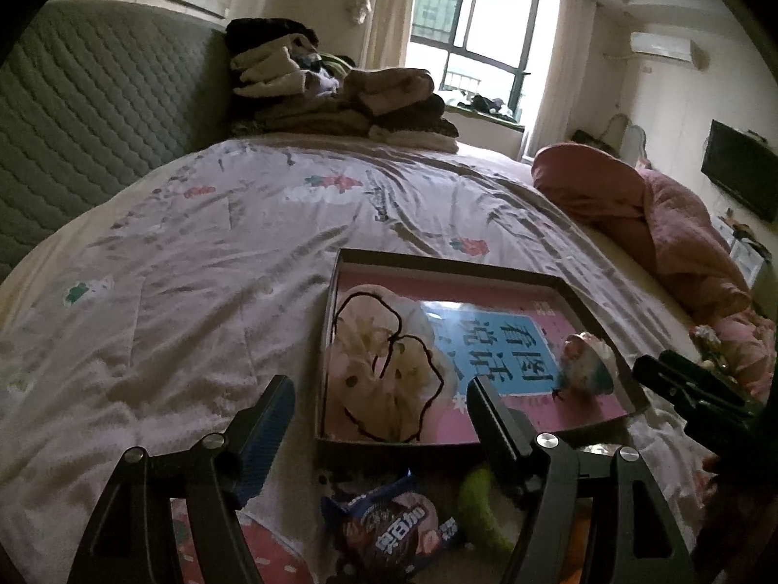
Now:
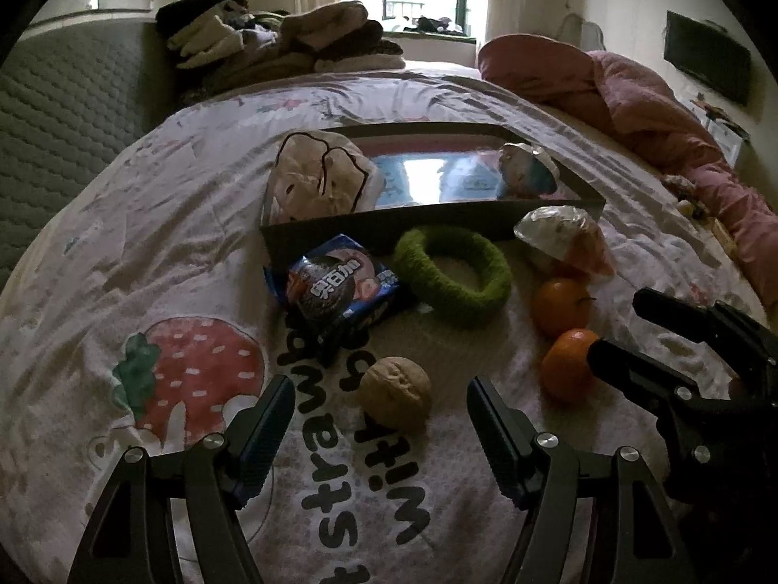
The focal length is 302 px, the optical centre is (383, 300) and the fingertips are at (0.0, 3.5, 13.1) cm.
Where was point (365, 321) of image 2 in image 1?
[422, 569]
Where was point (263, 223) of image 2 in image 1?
[320, 428]
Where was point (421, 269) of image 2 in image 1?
[485, 528]
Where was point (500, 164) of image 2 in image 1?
[566, 356]
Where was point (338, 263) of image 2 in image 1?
[403, 511]
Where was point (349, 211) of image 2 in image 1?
[417, 432]
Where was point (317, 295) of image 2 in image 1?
[382, 549]
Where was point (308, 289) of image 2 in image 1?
[373, 542]
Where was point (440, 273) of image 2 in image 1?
[499, 531]
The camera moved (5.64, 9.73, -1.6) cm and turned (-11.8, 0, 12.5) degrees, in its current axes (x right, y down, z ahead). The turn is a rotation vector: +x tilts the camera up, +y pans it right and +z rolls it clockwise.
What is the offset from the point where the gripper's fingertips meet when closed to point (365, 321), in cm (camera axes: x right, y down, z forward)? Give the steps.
In image 1: (422, 569)
Lens distortion: too large to triangulate
Estimated depth ≈ 15.3 cm
Right of the camera = (x − centre x) × depth / focal length = (365 − 383) × 15.3 / 302 = -0.9 cm
Down from the camera = (y − centre y) × depth / focal length = (321 − 300) × 15.3 / 302 = 1.1 cm
From the fingertips = (right, down, depth) − fingertips = (-0.9, 1.1, 15.3) − (0.0, 3.5, 13.1) = (-0.9, -2.4, 2.2) cm
Between the fingers? no
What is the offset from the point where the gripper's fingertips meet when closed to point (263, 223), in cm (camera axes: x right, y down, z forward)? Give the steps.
In image 1: (320, 428)
Lens distortion: too large to triangulate
Estimated depth ≈ 18.9 cm
Right of the camera ≈ -8.2 cm
Down from the camera ≈ -5.3 cm
From the fingertips = (right, down, depth) − fingertips = (-8.2, -5.3, 18.9) − (0.0, 3.5, 13.1) = (-8.2, -8.8, 5.8) cm
Between the fingers? no
